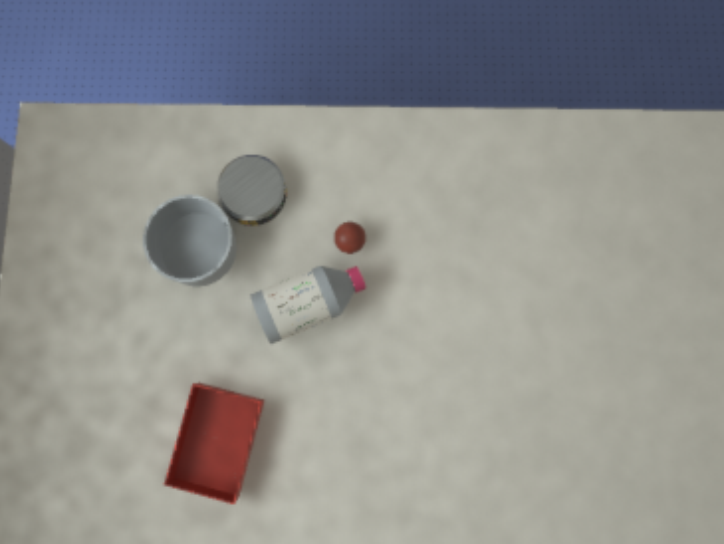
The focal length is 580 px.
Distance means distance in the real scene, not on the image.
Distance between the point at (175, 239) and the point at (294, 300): 18.6 centimetres
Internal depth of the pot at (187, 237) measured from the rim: 5.8 centimetres
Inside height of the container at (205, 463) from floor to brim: 3.6 centimetres
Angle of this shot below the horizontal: 80°
